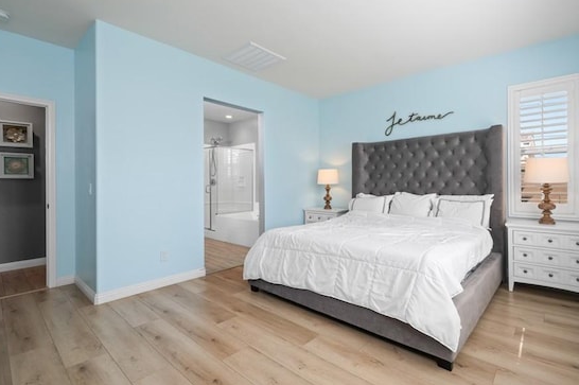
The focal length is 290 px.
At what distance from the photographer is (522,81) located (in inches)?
122

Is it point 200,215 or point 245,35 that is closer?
point 245,35

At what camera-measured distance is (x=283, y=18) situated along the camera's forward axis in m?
2.69

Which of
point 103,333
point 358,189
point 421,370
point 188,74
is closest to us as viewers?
point 421,370

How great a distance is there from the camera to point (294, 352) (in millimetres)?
1934

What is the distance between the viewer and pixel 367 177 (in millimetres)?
4414

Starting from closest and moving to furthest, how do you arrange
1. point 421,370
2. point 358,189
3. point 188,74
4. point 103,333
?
point 421,370 < point 103,333 < point 188,74 < point 358,189

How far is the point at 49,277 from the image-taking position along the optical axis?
3.30 meters

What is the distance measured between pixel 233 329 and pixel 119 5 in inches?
114

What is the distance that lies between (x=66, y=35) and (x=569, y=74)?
17.2 feet

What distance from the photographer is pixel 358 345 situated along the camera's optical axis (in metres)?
1.99

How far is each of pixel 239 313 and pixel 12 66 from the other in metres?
3.33

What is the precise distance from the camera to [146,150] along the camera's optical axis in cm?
315

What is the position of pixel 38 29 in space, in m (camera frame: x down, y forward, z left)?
(-1.61, 2.99, 2.45)

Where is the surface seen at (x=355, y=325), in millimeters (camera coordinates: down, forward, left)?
(979, 2124, -498)

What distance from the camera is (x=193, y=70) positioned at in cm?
353

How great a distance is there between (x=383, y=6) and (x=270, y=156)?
2.49 metres

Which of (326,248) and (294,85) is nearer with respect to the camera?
(326,248)

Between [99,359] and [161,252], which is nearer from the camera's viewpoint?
[99,359]

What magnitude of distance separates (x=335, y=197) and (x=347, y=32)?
276cm

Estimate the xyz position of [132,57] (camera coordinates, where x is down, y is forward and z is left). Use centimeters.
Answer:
(-138, 305, 159)

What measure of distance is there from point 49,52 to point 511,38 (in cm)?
496

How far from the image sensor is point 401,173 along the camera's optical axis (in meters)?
4.00
